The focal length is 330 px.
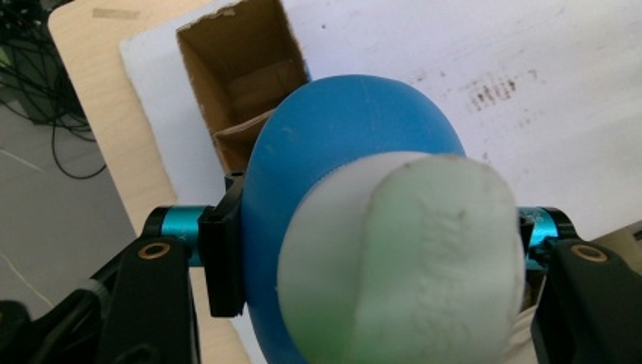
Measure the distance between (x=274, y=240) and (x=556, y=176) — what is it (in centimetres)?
48.9

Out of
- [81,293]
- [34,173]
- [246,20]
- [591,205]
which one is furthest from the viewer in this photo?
[34,173]

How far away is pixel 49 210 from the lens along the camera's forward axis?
1.359 meters

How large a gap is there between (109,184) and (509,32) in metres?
1.462

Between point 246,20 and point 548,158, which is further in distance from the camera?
point 548,158

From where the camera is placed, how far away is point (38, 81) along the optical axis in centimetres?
129.9

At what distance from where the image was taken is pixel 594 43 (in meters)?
0.440

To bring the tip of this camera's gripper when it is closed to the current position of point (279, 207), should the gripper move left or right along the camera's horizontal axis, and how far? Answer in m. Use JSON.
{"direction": "left", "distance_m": 0.021}

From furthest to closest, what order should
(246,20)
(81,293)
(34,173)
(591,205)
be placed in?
(34,173), (591,205), (246,20), (81,293)

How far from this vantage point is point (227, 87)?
449 millimetres

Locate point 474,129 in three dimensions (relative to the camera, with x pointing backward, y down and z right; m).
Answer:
(-0.443, -0.070, 0.210)

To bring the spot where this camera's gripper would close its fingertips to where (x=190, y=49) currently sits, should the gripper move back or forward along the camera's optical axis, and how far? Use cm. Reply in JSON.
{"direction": "forward", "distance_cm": 20.8}

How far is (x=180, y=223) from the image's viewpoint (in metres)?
0.087

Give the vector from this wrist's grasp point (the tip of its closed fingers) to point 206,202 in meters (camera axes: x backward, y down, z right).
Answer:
(-0.356, 0.024, -0.172)

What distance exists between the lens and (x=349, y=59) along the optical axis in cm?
44.5

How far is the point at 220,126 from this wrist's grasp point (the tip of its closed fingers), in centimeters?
25.2

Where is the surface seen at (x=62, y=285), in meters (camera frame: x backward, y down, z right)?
(-1.363, 0.440, -1.077)

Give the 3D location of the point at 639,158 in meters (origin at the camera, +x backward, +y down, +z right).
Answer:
(-0.440, -0.030, 0.432)

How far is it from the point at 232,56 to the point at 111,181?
123.5 centimetres

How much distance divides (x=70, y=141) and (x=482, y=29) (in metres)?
1.549

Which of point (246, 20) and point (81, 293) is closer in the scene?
point (81, 293)

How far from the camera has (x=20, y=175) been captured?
135.8 centimetres

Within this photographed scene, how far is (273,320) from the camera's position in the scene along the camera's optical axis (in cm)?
8.6

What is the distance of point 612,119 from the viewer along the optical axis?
440mm

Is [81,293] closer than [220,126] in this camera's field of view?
Yes

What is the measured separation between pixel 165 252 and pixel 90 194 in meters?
1.580

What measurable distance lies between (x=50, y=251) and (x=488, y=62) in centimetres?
169.9
